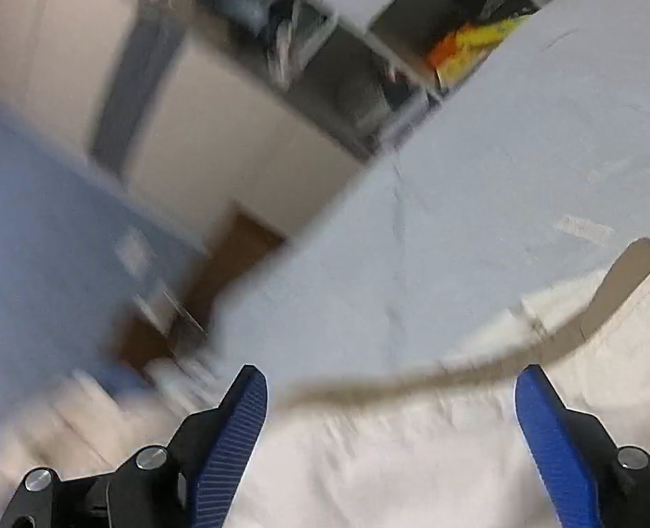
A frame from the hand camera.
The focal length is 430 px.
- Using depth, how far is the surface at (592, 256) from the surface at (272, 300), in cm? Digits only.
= 89.5
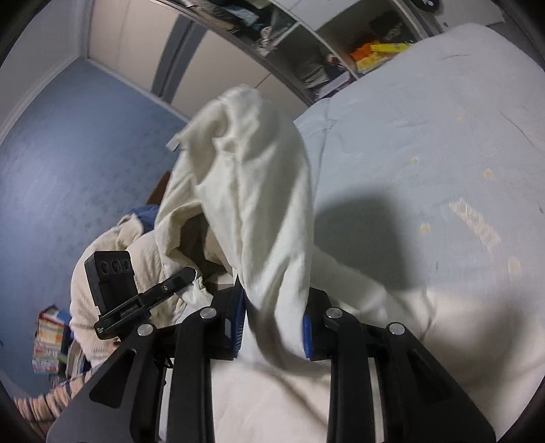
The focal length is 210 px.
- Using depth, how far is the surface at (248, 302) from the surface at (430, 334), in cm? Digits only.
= 16.1
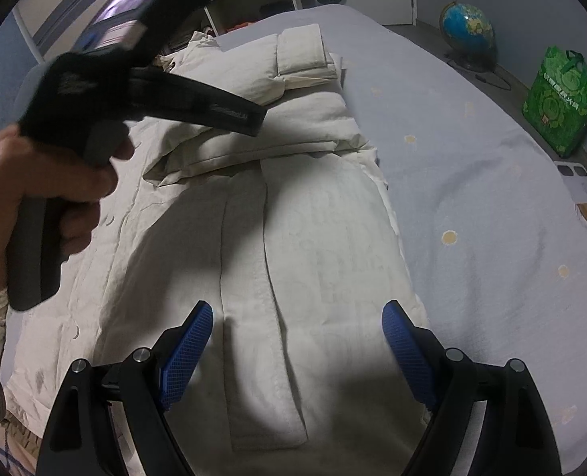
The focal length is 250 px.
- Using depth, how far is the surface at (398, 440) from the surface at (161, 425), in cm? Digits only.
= 10.3
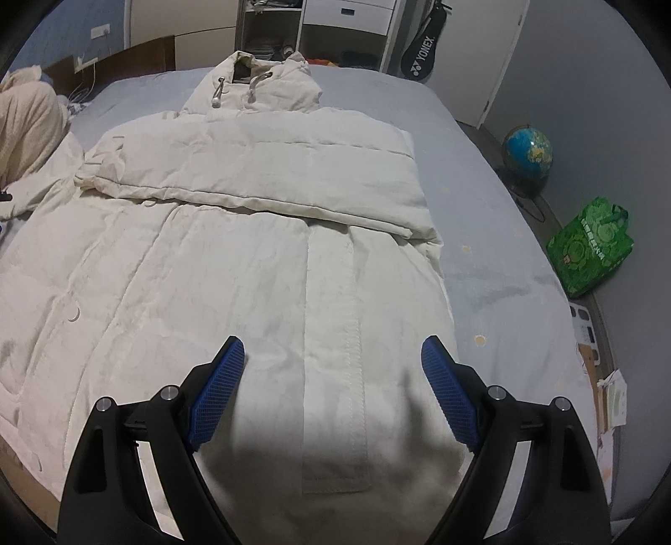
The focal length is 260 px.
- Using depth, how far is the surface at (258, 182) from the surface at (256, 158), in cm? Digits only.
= 3.9
